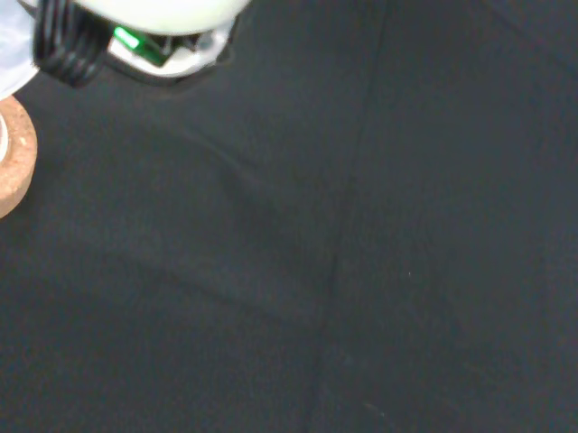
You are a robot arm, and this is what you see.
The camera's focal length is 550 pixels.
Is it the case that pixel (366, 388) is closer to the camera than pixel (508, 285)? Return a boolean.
true
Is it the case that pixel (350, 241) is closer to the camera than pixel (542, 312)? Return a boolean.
true
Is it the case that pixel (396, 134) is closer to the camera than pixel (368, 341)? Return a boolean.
false
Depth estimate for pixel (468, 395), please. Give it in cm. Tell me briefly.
Roughly 41.6 centimetres.
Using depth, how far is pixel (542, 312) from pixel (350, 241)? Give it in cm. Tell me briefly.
Somewhere around 20.1 centimetres.
